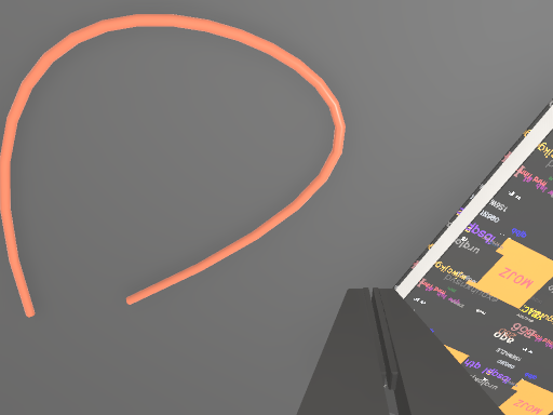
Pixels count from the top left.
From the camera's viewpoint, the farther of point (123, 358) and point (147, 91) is point (123, 358).
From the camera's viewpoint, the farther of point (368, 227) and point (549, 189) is point (368, 227).
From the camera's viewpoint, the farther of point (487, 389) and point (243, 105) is point (487, 389).
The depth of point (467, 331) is 10.2 inches.
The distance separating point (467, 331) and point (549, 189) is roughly 3.5 inches.
